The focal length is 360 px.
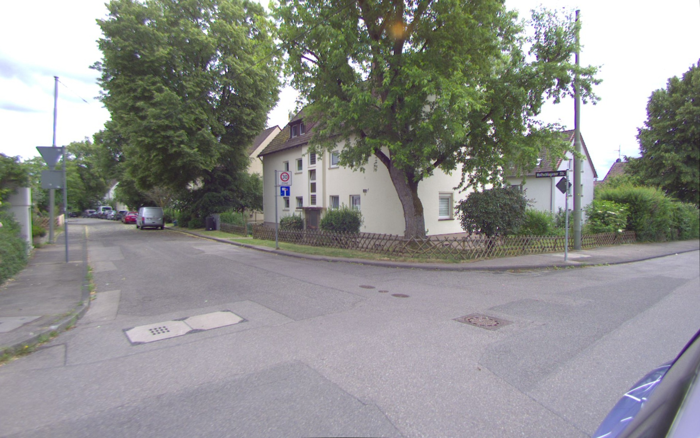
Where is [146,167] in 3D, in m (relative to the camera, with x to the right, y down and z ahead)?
(-16.19, -3.68, 29.37)

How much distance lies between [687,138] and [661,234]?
2017 centimetres

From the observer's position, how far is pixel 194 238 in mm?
19717

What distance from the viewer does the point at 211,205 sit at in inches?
1126

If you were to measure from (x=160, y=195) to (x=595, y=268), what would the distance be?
1841 inches

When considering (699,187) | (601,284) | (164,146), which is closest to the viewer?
(601,284)

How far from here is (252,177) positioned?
35.7m

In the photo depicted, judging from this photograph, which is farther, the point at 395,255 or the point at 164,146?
the point at 164,146

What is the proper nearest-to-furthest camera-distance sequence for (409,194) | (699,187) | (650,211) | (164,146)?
1. (409,194)
2. (650,211)
3. (164,146)
4. (699,187)

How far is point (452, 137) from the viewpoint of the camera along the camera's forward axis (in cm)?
1231

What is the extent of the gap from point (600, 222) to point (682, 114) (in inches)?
902

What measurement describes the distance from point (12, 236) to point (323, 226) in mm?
11014

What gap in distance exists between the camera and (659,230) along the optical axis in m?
22.6

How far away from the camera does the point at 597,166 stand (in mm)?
43612

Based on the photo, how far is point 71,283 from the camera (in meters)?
7.77

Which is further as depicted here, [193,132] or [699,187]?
[699,187]

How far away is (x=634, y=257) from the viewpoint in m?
13.0

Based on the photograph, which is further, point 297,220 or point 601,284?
point 297,220

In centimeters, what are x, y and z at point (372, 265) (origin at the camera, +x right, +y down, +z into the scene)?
(78, 142, 1051)

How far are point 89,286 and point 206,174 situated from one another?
22.0 m

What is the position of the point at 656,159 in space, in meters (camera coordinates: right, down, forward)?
(29.97, -5.15, 34.92)

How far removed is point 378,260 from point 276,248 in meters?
4.97

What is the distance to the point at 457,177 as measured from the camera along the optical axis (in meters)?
20.2
